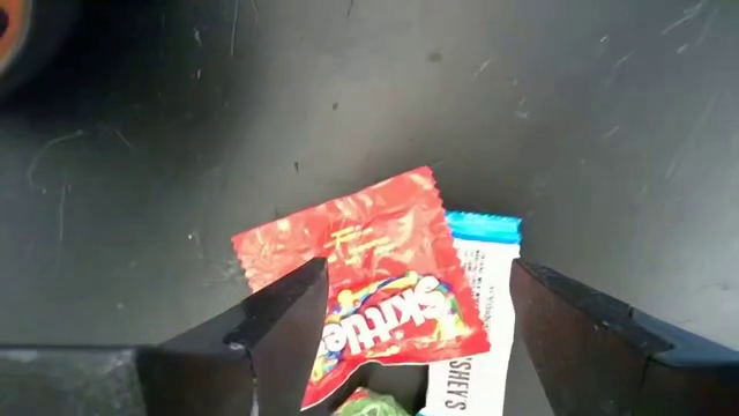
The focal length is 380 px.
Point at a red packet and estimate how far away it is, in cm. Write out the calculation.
Position in the image: (370, 290)
Opposite edges: (330, 201), (386, 364)
Size in the image = sqrt((386 - 330)^2 + (364 - 201)^2) = 172 px
True size: about 6.7 cm
Depth = focal length * true size / size in the image = 380 * 6.7 / 172 = 14.8 cm
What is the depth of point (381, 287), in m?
0.14
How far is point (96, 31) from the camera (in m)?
0.15
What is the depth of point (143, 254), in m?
0.16
